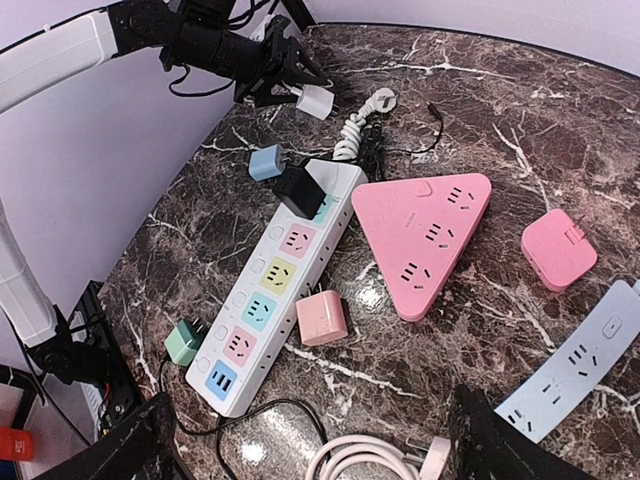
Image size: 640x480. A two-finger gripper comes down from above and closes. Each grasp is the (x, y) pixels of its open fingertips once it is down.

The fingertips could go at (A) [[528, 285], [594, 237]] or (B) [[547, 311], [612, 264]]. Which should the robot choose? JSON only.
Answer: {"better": "A", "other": "slips"}

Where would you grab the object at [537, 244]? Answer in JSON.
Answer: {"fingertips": [[524, 276], [586, 230]]}

